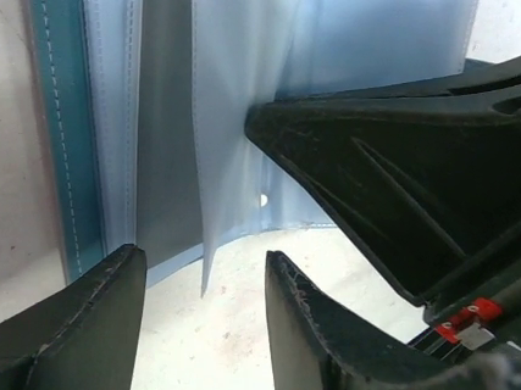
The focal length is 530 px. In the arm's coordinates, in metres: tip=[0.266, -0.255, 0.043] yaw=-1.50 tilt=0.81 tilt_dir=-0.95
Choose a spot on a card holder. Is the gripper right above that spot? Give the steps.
Card holder: at (53, 107)
Spot straight below the gripper: (137, 214)
Error right in the picture: about -0.023 m
Error up in the picture: about 0.041 m
Picture right, in the arm's axes = (cos(yaw), sin(yaw)) = (cos(-1.50), sin(-1.50)) = (0.071, -0.997)
Picture up, in the arm's axes = (-sin(yaw), cos(yaw)) = (0.997, 0.071)
Move = error right * picture right + error up * picture up = -0.023 * (0.071, -0.997) + 0.041 * (0.997, 0.071) = (0.039, 0.026) m
Goal = tip + move = (0.266, -0.255) + (0.039, 0.026) = (0.305, -0.229) m
Length of the move = sqrt(0.039^2 + 0.026^2) = 0.047 m
Lined up (within 0.02 m)? 0.047 >= 0.02, so no
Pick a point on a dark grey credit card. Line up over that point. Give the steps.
Dark grey credit card: at (167, 120)
Spot straight below the gripper: (137, 214)
Error right in the picture: about 0.012 m
Error up in the picture: about 0.029 m
Picture right, in the arm's axes = (cos(yaw), sin(yaw)) = (cos(-1.50), sin(-1.50)) = (0.071, -0.997)
Picture up, in the arm's axes = (-sin(yaw), cos(yaw)) = (0.997, 0.071)
Move = error right * picture right + error up * picture up = 0.012 * (0.071, -0.997) + 0.029 * (0.997, 0.071) = (0.030, -0.010) m
Goal = tip + move = (0.266, -0.255) + (0.030, -0.010) = (0.296, -0.265) m
Length of the move = sqrt(0.030^2 + (-0.010)^2) = 0.032 m
Lined up before moving (within 0.02 m)? 0.032 >= 0.02, so no
